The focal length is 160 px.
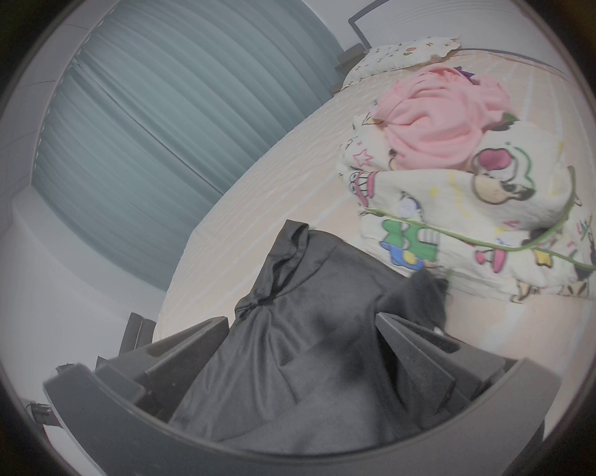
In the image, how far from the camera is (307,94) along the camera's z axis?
1061 millimetres

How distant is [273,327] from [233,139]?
1409mm

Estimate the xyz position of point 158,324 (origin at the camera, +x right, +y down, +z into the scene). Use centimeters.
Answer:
(-62.4, 38.6, 52.6)

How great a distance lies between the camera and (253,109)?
1033 millimetres

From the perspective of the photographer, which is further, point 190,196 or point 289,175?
point 190,196

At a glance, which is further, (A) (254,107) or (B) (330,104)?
(A) (254,107)

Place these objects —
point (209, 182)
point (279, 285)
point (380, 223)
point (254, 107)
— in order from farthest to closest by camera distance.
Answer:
point (209, 182), point (254, 107), point (279, 285), point (380, 223)

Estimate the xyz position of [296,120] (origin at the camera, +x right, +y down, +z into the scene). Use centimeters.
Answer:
(-0.4, -99.6, 116.9)

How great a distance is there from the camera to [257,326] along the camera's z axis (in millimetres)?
180

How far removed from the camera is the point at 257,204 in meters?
0.445

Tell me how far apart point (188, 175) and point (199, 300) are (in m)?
1.281

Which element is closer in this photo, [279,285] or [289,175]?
[279,285]

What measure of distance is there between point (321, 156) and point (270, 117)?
111.4 centimetres

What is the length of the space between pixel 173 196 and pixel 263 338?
5.258 ft

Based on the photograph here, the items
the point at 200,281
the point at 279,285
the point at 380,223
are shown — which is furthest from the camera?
the point at 200,281

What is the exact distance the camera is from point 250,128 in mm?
1117

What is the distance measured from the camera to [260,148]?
1230mm

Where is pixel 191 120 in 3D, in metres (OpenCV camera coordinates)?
(-0.826, -0.921, 0.932)

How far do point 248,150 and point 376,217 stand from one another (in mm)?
1382

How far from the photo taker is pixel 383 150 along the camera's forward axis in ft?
0.443

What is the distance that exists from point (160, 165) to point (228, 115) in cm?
71.9

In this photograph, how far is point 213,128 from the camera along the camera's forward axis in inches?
40.44

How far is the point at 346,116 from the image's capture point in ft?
1.442
